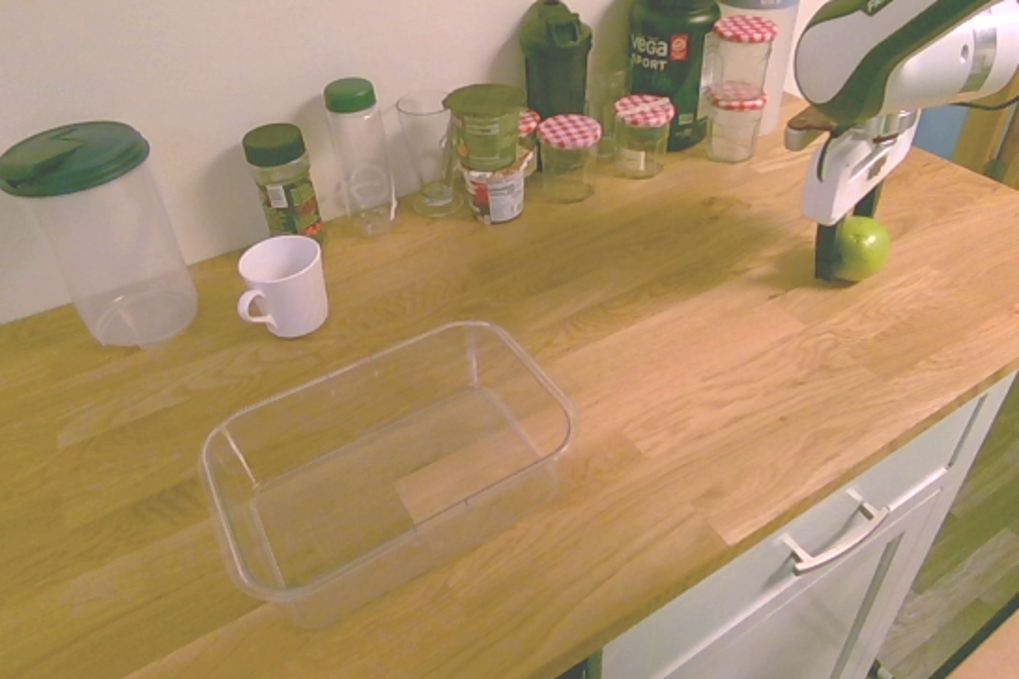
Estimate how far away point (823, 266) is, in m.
0.79
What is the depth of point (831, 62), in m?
0.57
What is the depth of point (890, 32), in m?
0.52
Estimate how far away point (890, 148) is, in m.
0.76
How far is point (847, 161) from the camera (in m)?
0.68
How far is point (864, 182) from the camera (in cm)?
73.6
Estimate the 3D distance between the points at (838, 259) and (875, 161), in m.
0.11
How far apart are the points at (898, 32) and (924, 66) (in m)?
0.07
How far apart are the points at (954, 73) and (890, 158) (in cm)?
21.2
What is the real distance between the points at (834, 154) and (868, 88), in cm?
13.8
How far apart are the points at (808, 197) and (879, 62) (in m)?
0.19
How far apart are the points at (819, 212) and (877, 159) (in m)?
0.10
